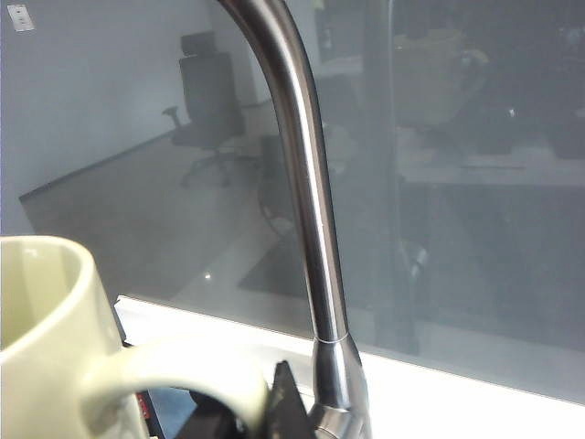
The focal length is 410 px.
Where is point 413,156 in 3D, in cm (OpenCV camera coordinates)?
(7.9, -4.2, 28.3)

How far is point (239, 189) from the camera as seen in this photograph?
1.180 feet

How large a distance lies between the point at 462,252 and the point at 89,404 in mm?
272

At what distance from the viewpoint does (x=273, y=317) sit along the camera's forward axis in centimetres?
41.3

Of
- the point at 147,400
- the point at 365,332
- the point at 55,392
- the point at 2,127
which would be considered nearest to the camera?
the point at 55,392

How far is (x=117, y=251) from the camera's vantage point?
481mm

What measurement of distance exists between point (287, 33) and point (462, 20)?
0.346ft

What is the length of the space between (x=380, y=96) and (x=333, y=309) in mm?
146

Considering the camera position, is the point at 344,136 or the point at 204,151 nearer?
the point at 344,136

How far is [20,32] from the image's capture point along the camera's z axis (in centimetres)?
39.6

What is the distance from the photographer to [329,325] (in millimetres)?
287

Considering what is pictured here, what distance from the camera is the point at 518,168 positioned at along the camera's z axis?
0.851ft

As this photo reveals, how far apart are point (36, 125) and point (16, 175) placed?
101 millimetres

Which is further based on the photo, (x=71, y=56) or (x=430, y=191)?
(x=71, y=56)

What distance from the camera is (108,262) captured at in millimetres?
504

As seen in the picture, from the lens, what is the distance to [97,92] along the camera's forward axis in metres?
0.385

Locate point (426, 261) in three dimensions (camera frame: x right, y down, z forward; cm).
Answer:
(9.7, 3.2, 31.5)

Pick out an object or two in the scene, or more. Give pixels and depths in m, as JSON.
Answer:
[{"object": "faucet", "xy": [312, 229], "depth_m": 0.258}, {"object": "mug", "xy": [54, 337], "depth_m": 0.075}]
